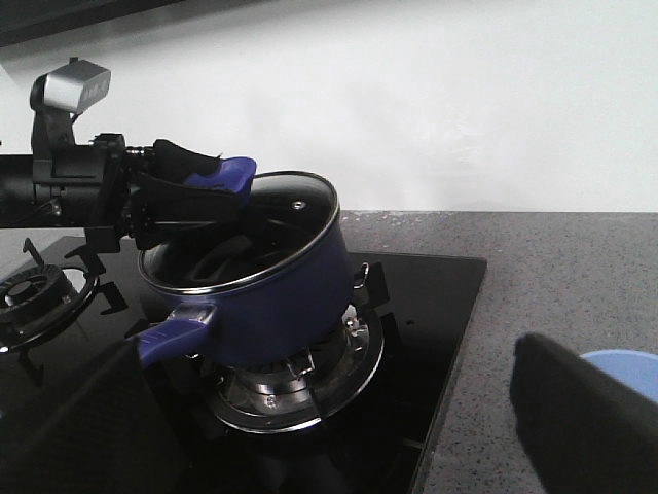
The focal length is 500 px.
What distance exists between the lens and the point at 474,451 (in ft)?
1.197

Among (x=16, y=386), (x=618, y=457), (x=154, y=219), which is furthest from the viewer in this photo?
(x=16, y=386)

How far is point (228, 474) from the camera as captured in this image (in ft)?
1.285

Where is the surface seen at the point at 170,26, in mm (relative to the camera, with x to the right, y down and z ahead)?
(-214, -276, 667)

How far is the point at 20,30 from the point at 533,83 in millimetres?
684

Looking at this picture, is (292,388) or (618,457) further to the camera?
(292,388)

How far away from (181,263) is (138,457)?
0.174 m

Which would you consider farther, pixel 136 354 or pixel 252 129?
pixel 252 129

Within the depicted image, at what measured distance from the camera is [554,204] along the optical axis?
575 mm

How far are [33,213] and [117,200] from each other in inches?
2.42

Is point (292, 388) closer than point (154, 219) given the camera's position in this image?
No

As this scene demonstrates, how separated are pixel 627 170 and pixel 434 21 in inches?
9.85

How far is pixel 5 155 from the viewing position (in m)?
0.353

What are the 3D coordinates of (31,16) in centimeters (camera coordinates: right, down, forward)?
(-41.2, -29.9, 69.2)

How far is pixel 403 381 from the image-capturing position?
42.7 centimetres

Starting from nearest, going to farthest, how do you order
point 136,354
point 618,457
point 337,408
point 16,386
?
point 618,457 < point 136,354 < point 337,408 < point 16,386

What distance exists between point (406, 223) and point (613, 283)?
245 millimetres

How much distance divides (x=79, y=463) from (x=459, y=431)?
349 mm

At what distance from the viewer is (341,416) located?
1.351ft

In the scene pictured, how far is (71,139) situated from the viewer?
0.367 metres

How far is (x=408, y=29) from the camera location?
53.5 cm

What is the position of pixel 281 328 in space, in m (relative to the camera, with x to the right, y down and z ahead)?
(-0.039, 0.070, 0.381)

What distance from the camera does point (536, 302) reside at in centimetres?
47.3
